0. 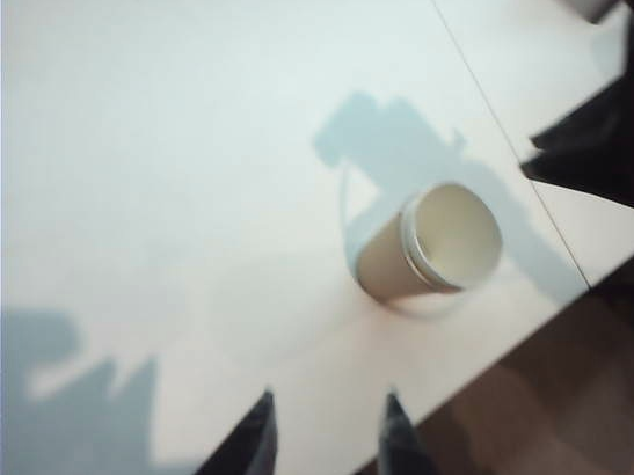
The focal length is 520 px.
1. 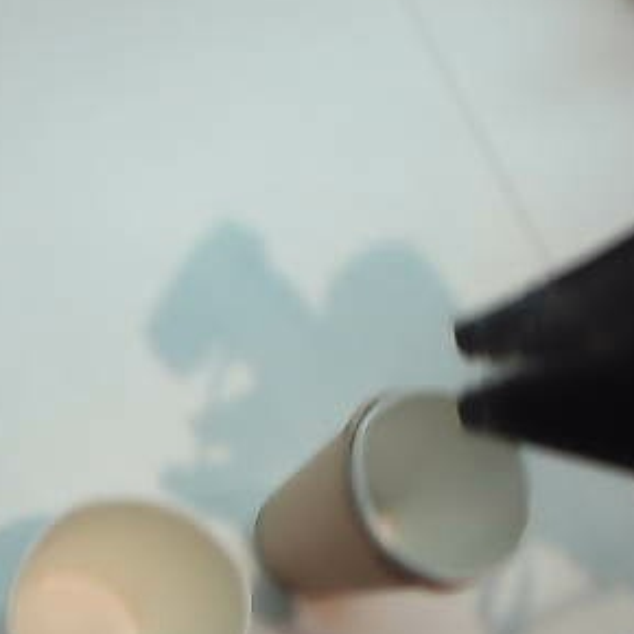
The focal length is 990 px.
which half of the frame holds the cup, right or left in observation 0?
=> right
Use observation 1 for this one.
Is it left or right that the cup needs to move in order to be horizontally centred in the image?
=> left
